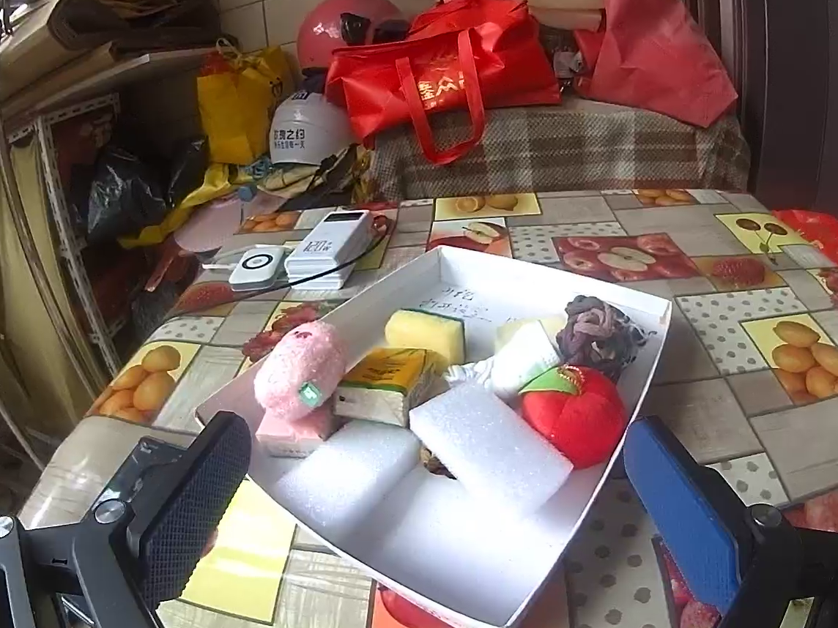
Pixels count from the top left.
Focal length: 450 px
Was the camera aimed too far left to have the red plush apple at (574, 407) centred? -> yes
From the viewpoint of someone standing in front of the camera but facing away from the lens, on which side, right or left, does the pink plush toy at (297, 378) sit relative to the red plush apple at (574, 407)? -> left
